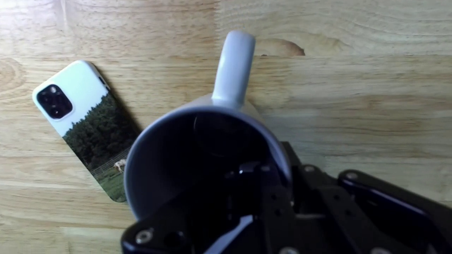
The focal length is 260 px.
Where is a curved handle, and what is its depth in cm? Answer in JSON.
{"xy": [237, 52], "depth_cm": 13.7}
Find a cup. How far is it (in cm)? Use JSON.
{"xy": [212, 135], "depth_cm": 24.3}
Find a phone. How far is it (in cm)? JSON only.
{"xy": [91, 122], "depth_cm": 26.5}
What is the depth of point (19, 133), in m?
0.28
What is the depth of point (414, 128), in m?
0.26
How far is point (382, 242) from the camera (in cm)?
7.3
